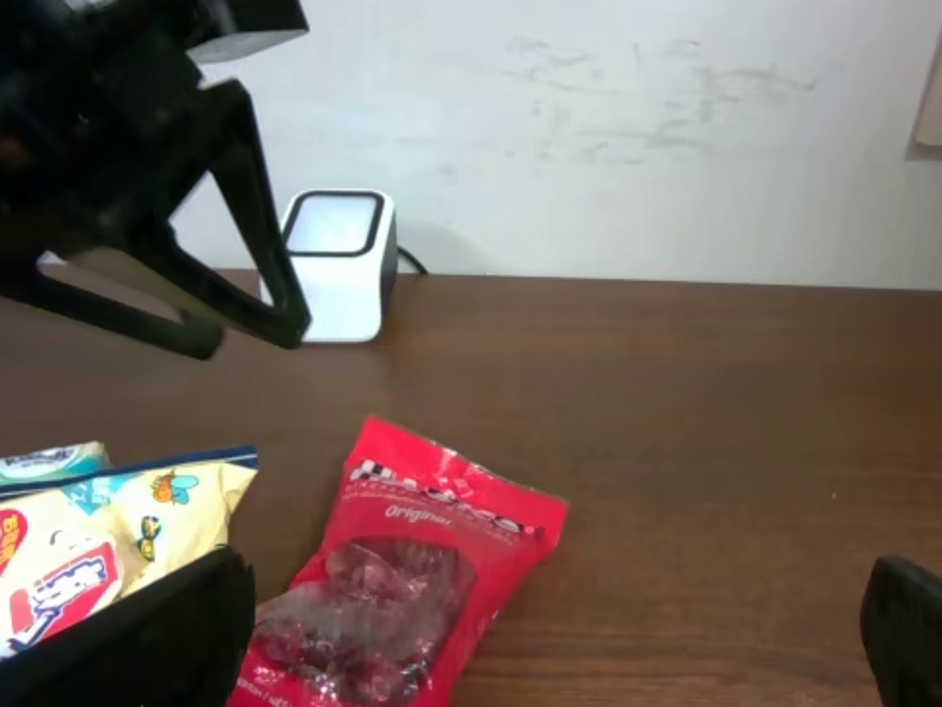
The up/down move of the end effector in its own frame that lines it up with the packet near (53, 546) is 10.1 centimeters down.
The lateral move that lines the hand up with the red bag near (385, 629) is 7.4 centimeters left.
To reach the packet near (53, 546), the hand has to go left.
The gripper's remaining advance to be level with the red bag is 12.7 centimeters.
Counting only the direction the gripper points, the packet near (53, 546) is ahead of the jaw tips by 11.9 centimeters.
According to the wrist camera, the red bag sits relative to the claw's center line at 15.2 centimeters down.
